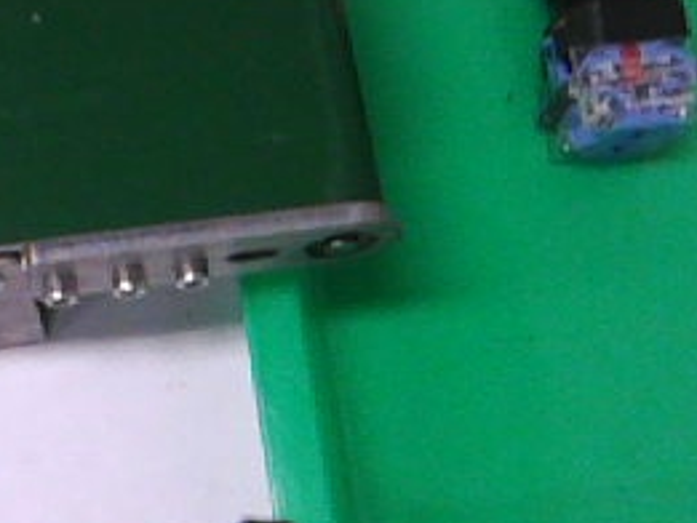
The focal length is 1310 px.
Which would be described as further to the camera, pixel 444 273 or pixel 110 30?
pixel 444 273

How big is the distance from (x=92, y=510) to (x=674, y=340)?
155 millimetres

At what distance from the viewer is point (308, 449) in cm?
29.9

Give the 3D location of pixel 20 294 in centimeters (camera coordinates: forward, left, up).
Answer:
(28.2, 7.2, -0.7)

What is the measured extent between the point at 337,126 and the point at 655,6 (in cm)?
10.8

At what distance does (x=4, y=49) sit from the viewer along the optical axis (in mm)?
278

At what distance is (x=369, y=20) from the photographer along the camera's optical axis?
0.37m

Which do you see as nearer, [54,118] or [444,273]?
[54,118]

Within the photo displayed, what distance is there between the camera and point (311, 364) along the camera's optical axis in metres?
0.30

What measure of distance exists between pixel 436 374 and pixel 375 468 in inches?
1.15

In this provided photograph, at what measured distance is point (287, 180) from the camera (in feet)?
0.91

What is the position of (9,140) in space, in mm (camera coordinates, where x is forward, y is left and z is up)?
(271, 71, 26)

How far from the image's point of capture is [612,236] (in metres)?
0.36

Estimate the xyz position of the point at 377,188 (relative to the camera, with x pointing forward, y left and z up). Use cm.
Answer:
(28.5, -0.6, 1.6)

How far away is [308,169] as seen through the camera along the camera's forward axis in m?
0.28

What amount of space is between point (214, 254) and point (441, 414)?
0.09m

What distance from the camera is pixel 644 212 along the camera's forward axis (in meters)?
0.36

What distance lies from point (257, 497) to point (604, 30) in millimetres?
147

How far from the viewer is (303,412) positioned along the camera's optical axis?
30.1 cm

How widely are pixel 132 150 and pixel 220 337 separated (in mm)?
74
